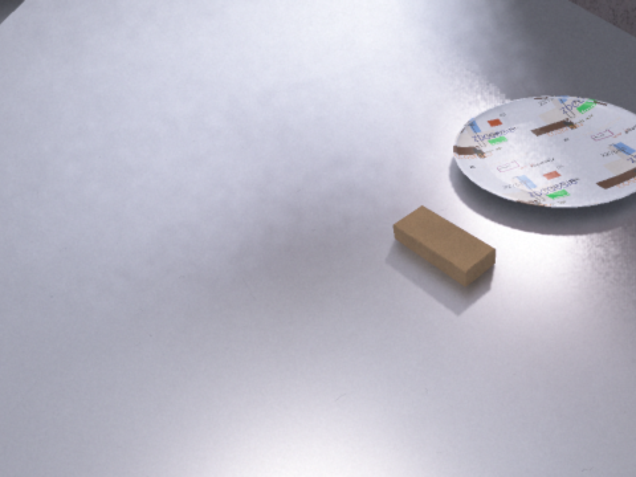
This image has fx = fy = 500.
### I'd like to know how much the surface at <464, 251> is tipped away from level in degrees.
Approx. 0 deg

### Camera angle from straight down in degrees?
Approx. 49 deg

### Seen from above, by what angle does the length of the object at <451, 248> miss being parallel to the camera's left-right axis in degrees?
Approx. 55 deg

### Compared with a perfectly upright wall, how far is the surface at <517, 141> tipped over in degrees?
Approx. 90 deg

